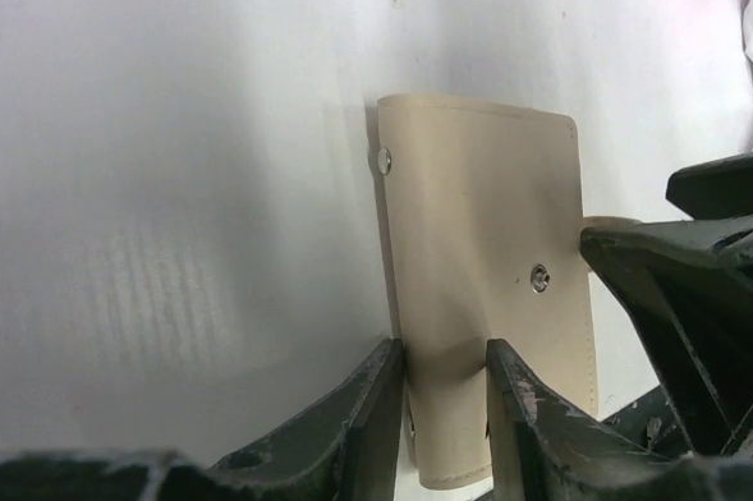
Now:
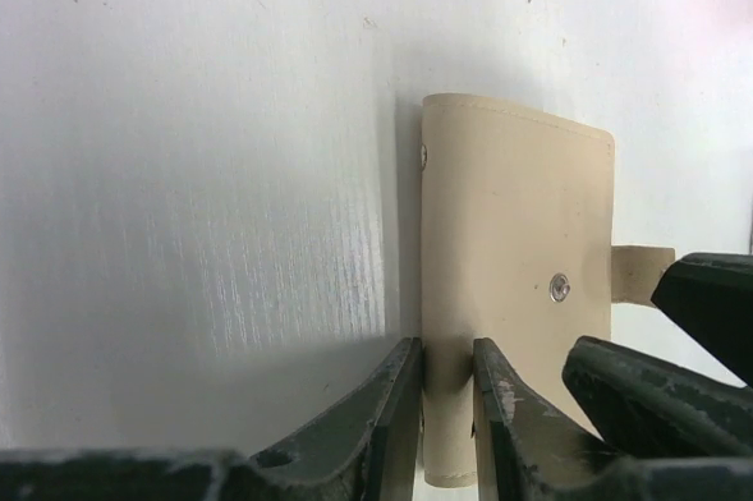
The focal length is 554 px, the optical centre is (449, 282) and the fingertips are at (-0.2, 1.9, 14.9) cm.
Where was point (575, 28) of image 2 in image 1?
[575, 1]
